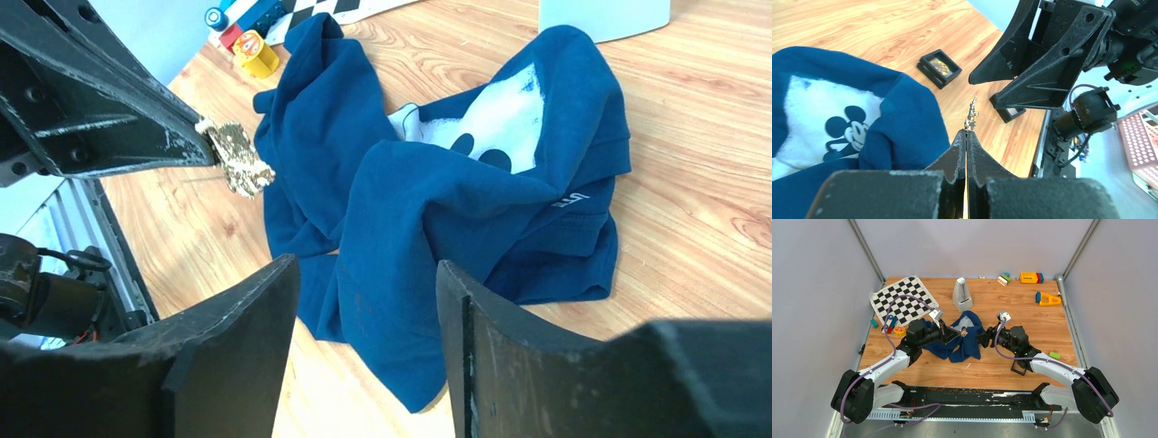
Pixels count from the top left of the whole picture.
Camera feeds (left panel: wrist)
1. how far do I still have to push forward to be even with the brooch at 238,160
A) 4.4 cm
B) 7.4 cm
A
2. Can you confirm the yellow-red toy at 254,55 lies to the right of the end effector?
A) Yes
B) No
B
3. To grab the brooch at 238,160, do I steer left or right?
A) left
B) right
A
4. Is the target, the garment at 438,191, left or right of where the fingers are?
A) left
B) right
B
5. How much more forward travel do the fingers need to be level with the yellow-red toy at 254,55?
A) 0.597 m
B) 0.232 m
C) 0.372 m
C
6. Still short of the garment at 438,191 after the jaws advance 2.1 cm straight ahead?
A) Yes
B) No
A
